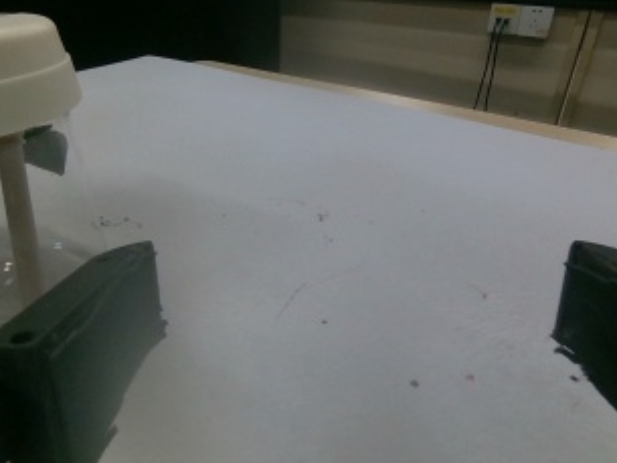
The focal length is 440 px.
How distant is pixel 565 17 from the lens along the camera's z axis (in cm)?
122.3

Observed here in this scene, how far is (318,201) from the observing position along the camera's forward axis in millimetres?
281

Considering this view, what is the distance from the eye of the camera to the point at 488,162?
32.7cm

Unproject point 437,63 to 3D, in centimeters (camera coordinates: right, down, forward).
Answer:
(43.3, -56.0, 145.0)

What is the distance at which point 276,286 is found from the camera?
0.213 metres

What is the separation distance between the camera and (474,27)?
1343 mm

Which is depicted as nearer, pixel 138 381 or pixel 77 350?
pixel 77 350

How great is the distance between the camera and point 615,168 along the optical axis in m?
0.316

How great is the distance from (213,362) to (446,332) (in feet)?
0.320

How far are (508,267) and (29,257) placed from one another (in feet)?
0.702

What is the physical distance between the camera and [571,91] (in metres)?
1.303

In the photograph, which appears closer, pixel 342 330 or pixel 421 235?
pixel 342 330

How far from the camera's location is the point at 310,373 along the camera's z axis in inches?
6.70

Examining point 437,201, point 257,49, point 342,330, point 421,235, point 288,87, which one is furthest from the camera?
point 257,49

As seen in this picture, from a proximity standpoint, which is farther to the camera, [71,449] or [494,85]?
[494,85]

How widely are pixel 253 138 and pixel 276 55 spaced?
1187 mm

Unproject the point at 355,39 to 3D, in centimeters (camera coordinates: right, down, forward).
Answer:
(16.6, -68.2, 155.0)

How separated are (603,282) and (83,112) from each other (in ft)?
1.519

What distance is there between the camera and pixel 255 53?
134.3cm

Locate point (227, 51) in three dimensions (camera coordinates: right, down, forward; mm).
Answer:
(-226, -505, 1234)

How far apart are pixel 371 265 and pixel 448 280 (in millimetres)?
39

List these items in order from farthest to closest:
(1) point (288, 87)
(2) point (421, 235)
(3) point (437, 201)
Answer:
(1) point (288, 87) → (3) point (437, 201) → (2) point (421, 235)

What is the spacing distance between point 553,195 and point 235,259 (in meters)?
0.210
